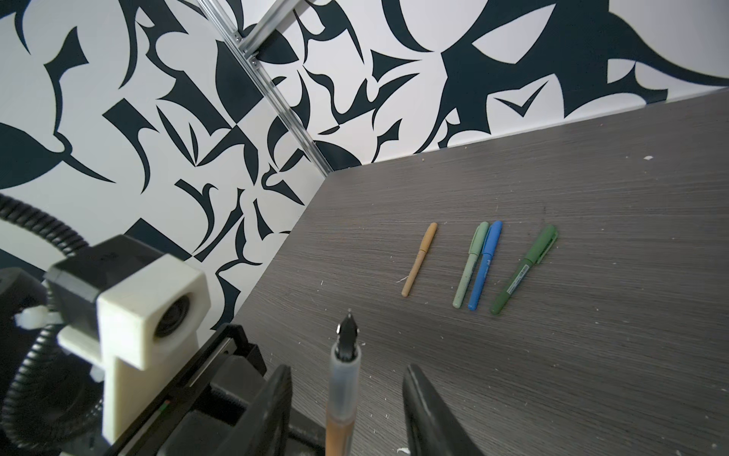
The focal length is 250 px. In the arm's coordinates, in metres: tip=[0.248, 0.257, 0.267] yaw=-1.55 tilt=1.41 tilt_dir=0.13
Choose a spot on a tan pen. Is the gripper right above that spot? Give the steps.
Tan pen: pixel (434, 225)
Where the gripper would land: (345, 376)
Error right in the picture ≈ 0.036 m
Error up in the picture ≈ 0.317 m
Picture right, in the arm's axes = (cos(yaw), sin(yaw)) = (cos(-1.55), sin(-1.55)) = (0.021, -1.000)
Picture up, in the arm's axes = (-sin(yaw), cos(yaw)) = (1.000, 0.021)
Move = error right * picture right + error up * picture up = 0.036 * (0.021, -1.000) + 0.317 * (1.000, 0.021) = (0.318, -0.029) m
Goal = tip + move = (0.248, 0.257) + (0.318, -0.029) = (0.566, 0.228) m
Distance to move = sqrt(0.318^2 + (-0.029)^2) = 0.319 m
Lined up (within 0.02 m)? 0.319 >= 0.02, so no
